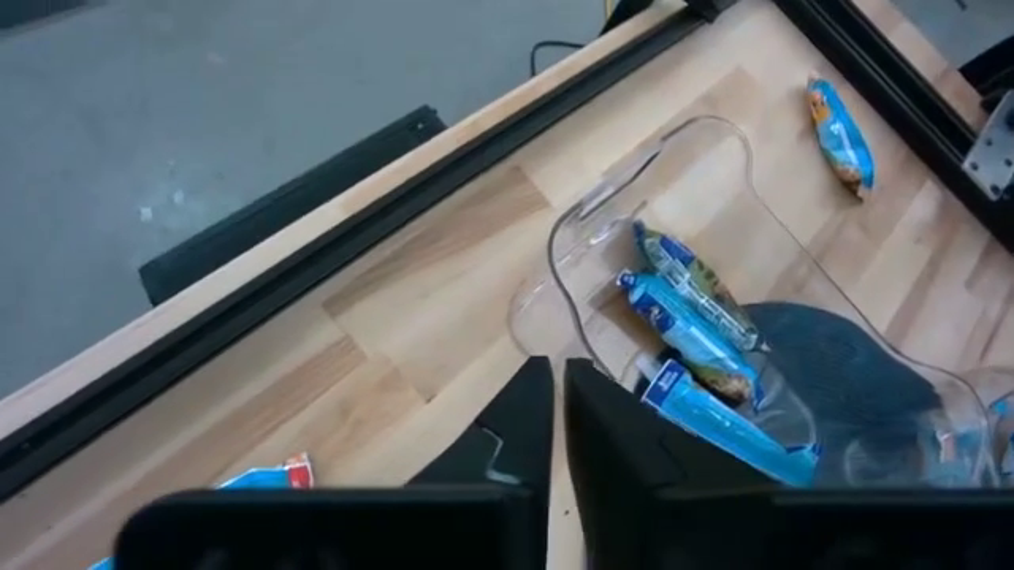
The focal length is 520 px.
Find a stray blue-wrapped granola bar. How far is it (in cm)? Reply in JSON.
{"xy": [840, 136], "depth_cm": 47.9}
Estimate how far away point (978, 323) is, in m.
0.48
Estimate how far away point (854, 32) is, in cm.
55.2
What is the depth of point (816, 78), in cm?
49.0
